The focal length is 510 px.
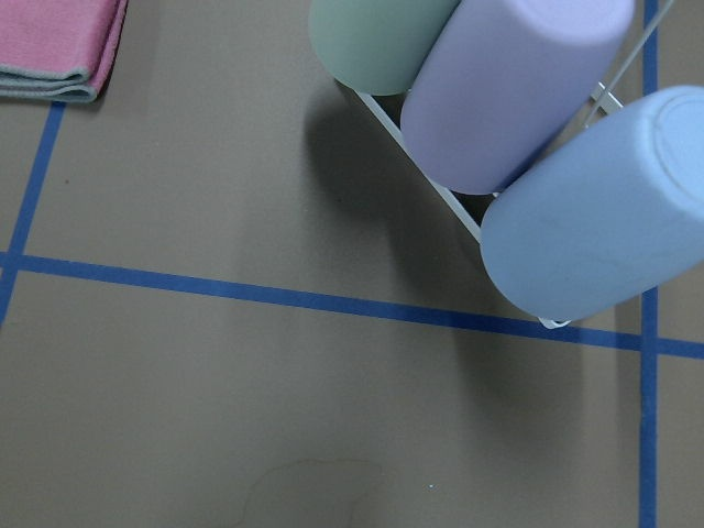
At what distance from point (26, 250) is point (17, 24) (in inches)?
6.28

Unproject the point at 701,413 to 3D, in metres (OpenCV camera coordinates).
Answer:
(0.212, 0.092, 0.306)

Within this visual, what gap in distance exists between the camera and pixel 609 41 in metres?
0.187

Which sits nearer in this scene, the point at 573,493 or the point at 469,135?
the point at 469,135

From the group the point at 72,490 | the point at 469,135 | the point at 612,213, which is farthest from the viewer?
the point at 72,490

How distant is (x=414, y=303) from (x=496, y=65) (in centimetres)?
15.9

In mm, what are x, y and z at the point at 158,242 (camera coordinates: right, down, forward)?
(-124, -13, 325)

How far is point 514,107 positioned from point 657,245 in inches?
3.05

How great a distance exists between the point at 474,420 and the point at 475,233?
0.115 metres

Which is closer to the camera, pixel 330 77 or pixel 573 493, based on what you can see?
pixel 573 493

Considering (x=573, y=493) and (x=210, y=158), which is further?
(x=210, y=158)

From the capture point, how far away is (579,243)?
7.88 inches

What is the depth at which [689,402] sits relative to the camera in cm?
30.8

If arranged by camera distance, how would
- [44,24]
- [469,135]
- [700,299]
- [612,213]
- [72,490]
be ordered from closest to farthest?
1. [612,213]
2. [469,135]
3. [72,490]
4. [700,299]
5. [44,24]

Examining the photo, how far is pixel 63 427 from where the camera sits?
0.301 m

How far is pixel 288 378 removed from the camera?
0.309m

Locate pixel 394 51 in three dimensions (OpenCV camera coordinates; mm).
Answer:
(21, -104, 251)

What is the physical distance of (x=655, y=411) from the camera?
1.006 feet

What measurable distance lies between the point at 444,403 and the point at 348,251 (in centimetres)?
11.1

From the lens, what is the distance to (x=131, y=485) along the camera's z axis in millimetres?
295

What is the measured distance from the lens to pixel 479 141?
232 millimetres

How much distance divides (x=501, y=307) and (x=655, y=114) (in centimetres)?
16.7

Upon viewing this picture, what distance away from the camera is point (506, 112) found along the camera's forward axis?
213mm
